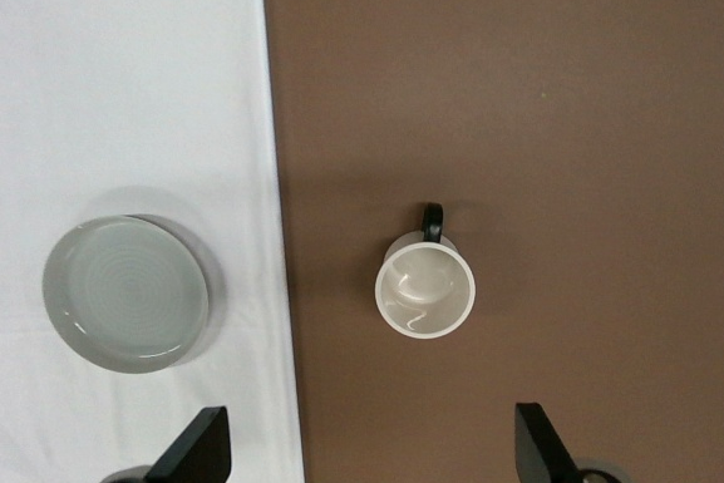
tool tip to the cup @ (424, 290), distance please
Tell me briefly. -> The cup @ (424, 290) lies roughly 383 millimetres from the fingertips.
